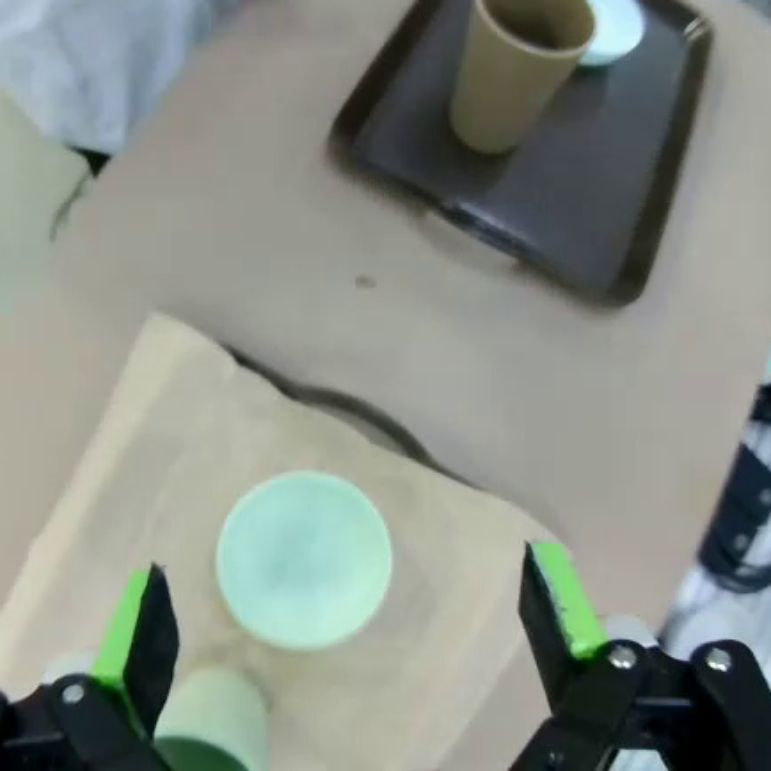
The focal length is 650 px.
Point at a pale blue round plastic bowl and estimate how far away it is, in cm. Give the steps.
Position in the image: (304, 553)
Endpoints: (217, 560), (391, 560)
Size in pixels = 391 - 217 = 174 px
Physical size ~ 11.4 cm
Distance = focal length * physical size / size in pixels = 650 * 11.4 / 174 = 42.6 cm
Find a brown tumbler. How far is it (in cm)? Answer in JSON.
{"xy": [533, 23], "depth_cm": 42.7}
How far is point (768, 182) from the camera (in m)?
0.522
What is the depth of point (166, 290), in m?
0.498
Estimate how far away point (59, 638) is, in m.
0.436
